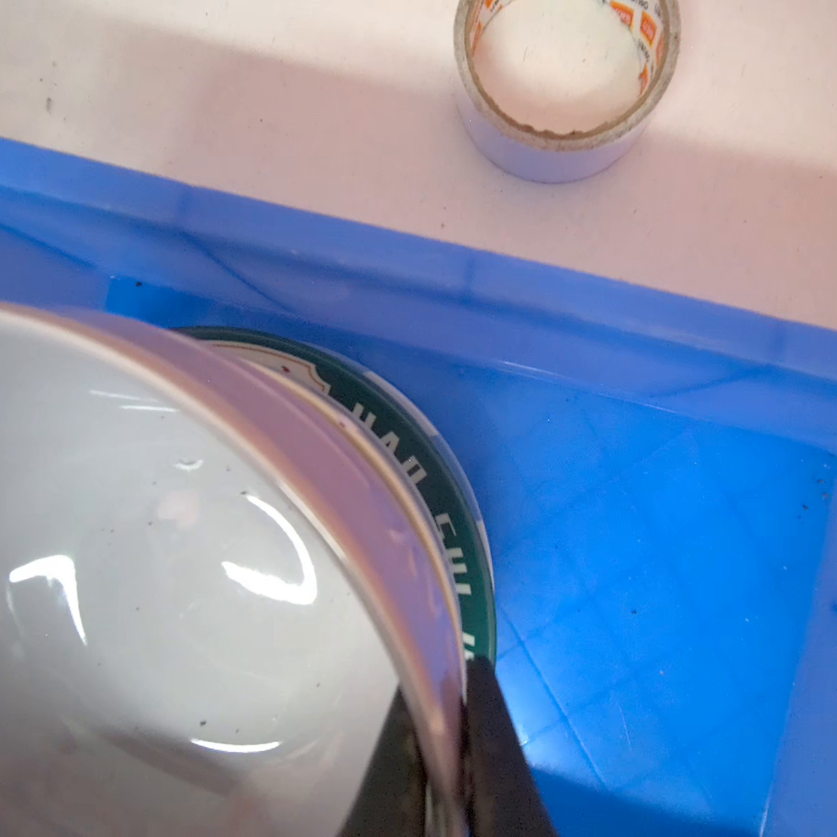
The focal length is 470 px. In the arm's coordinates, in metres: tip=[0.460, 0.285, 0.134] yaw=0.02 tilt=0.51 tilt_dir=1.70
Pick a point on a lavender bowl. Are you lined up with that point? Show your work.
Lavender bowl: at (94, 565)
Where the gripper would land: (455, 579)
Error right in the image ≈ -0.086 m
Error up in the image ≈ 0.017 m
Image right, in the arm's axes = (cos(yaw), sin(yaw)) = (cos(0.02), sin(0.02)) = (1.000, 0.020)
Image up, in the arm's axes = (-sin(yaw), cos(yaw)) = (-0.020, 1.000)
Move = error right × image right + error up × image up = -0.086 × (1.000, 0.020) + 0.017 × (-0.020, 1.000) = (-0.086, 0.015) m
Goal = tip + move = (0.460, 0.285) + (-0.086, 0.015) = (0.374, 0.300) m
Length of the move = √((-0.086)² + 0.015²) = 0.087 m
Lined up (within 0.02 m)? 0.087 ≥ 0.02, so no
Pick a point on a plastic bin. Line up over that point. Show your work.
Plastic bin: at (748, 508)
Where the gripper would land: (455, 579)
Error right in the image ≈ 0.124 m
Error up in the image ≈ 0.018 m
Image right, in the arm's axes = (cos(yaw), sin(yaw)) = (cos(0.02), sin(0.02)) = (1.000, 0.020)
Image up, in the arm's axes = (-sin(yaw), cos(yaw)) = (-0.020, 1.000)
Move = error right × image right + error up × image up = 0.124 × (1.000, 0.020) + 0.018 × (-0.020, 1.000) = (0.124, 0.020) m
Goal = tip + move = (0.460, 0.285) + (0.124, 0.020) = (0.584, 0.305) m
Length of the move = √(0.124² + 0.020²) = 0.126 m
Lined up before the move (within 0.02 m)? 0.126 ≥ 0.02, so no
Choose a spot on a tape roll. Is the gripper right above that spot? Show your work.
Tape roll: at (566, 88)
Where the gripper would land: (455, 579)
Error right in the image ≈ 0.049 m
Error up in the image ≈ 0.192 m
Image right, in the arm's axes = (cos(yaw), sin(yaw)) = (cos(0.02), sin(0.02)) = (1.000, 0.020)
Image up, in the arm's axes = (-sin(yaw), cos(yaw)) = (-0.020, 1.000)
Move = error right × image right + error up × image up = 0.049 × (1.000, 0.020) + 0.192 × (-0.020, 1.000) = (0.045, 0.193) m
Goal = tip + move = (0.460, 0.285) + (0.045, 0.193) = (0.505, 0.478) m
Length of the move = √(0.045² + 0.193²) = 0.198 m
Lined up (within 0.02 m)? 0.198 ≥ 0.02, so no
